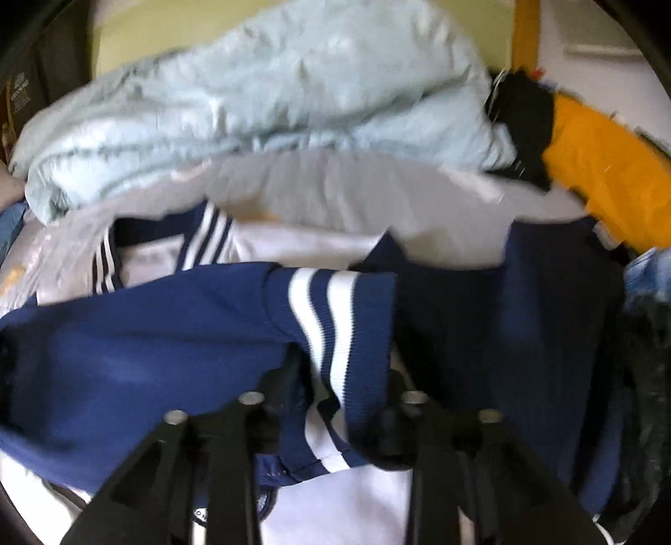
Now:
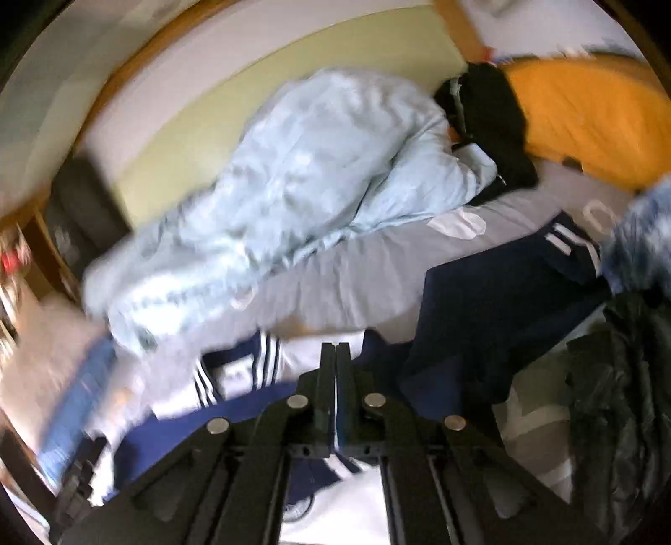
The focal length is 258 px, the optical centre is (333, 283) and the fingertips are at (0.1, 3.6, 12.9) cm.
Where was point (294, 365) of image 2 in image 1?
[246, 255]
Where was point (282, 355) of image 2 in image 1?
[231, 239]
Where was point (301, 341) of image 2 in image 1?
[262, 227]
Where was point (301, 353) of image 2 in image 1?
[260, 240]
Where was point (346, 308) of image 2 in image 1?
[333, 208]
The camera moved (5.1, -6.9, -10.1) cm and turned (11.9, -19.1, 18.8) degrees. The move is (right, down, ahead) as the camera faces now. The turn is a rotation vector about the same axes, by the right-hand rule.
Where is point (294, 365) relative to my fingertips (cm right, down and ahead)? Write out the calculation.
Match in image 1: (246, 255)
Lens distortion: small
With the camera's turn undone = (246, 255) rotated by (-11.9, 19.1, -18.8) degrees = (338, 323)
Parallax in x = 338 - 294 = 44 px
Pixels from centre = 338 - 333 = 5 px
Depth = (focal length · move right - pixels from centre · move ahead) / parallax = (258 · 5.1 - 5 · (-10.1)) / 44 = (1315.8 - (-50.5)) / 44 = 1366.3 / 44 = 31.1 cm
Right of the camera ≈ -4.9 cm
Down from the camera ≈ 10.3 cm
From the fingertips = (right, down, depth) - fingertips = (-4.9, 10.3, 31.1) - (0.1, 3.6, 12.9) = (-5.0, 6.7, 18.2) cm
Is that point where the fingertips would close? no
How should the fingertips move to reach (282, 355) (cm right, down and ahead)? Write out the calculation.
Match in image 1: (231, 239)
Lens distortion: too large to triangulate
Depth ≈ 32.5 cm
Right of the camera ≈ -6.8 cm
Down from the camera ≈ 9.4 cm
From the fingertips = (right, down, depth) - fingertips = (-6.8, 9.4, 32.5) - (0.1, 3.6, 12.9) = (-6.9, 5.8, 19.6) cm
Is that point where the fingertips would close? no
